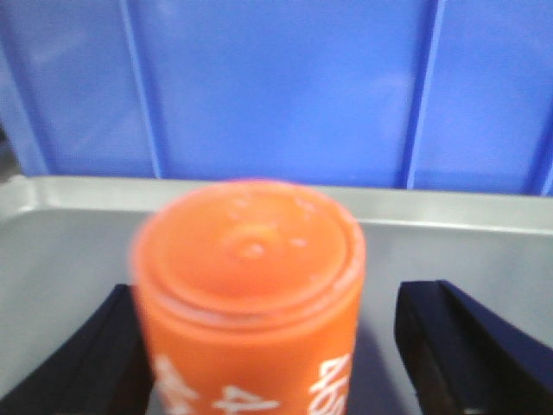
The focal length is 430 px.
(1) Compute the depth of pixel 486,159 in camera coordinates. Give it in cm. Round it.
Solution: ~23 centimetres
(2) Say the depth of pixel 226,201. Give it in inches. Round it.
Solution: ~4 inches
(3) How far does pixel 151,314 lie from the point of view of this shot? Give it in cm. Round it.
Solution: ~8 centimetres
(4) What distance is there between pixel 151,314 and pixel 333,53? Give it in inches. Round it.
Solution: ~7 inches
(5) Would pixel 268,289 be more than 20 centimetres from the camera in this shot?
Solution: nope
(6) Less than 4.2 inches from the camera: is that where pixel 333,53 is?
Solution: nope
